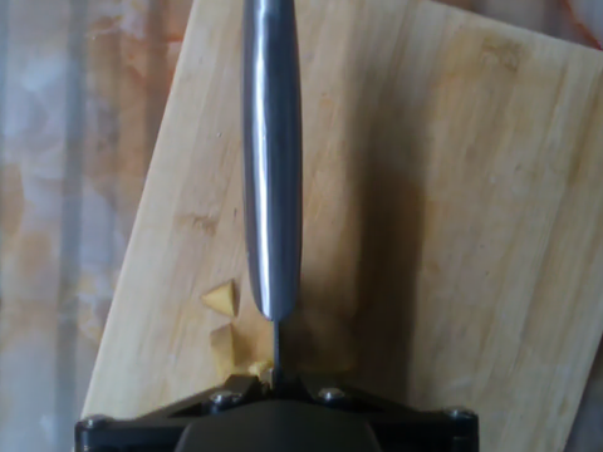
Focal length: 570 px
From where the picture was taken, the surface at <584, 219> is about 11 inches away.
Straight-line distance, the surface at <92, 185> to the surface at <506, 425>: 9 inches.
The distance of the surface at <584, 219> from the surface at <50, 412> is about 11 inches.
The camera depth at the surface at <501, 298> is 11 inches.
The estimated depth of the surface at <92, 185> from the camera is 11 inches.
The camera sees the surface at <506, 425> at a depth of 11 inches.
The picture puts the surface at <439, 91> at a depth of 11 inches.
